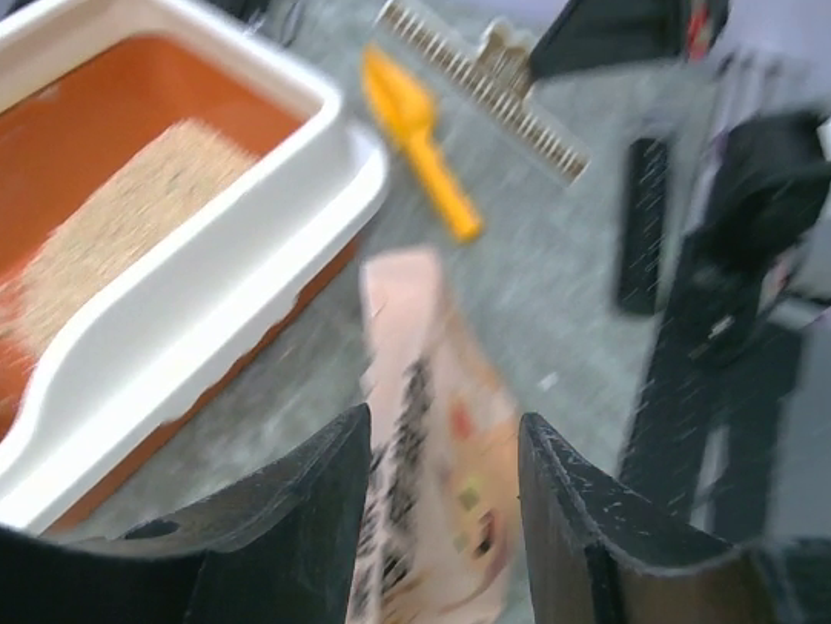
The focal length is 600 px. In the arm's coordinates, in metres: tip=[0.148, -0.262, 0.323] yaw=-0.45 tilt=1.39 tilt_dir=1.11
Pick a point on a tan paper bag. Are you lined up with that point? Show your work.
Tan paper bag: pixel (441, 531)
Going straight down, the gripper lands at: (435, 546)
Gap right in the image ≈ 0.003 m
Gap up in the image ≈ 0.009 m
Image right, in the arm's axes = (cos(yaw), sin(yaw)) = (cos(-0.45), sin(-0.45)) = (0.900, -0.435)
Image up, in the arm's axes = (-sin(yaw), cos(yaw)) = (0.435, 0.900)
Move = gap right × image right + gap up × image up = 0.003 × (0.900, -0.435) + 0.009 × (0.435, 0.900) = (0.007, 0.007) m
Goal = tip + move = (0.148, -0.262) + (0.007, 0.007) = (0.155, -0.255) m
Length of the move = √(0.007² + 0.007²) = 0.010 m
Lined up (within 0.02 m)? 0.010 < 0.02, so yes
